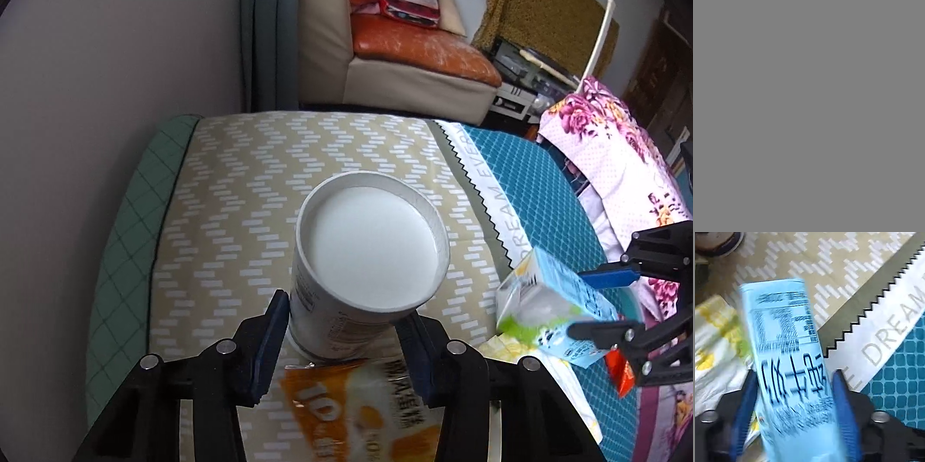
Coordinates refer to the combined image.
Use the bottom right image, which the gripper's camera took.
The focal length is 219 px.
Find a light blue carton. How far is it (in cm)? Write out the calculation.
Pixel: (792, 363)
Edges: (760, 391), (827, 374)
Span in pixels = sqrt((827 - 760)**2 + (391 - 374)**2) = 69 px
True span ~ 3.6 cm
Depth = focal length * true span / span in pixels = 219 * 3.6 / 69 = 11.4 cm
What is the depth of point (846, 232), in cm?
21.8
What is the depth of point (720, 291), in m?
0.198
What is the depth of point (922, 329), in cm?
18.2
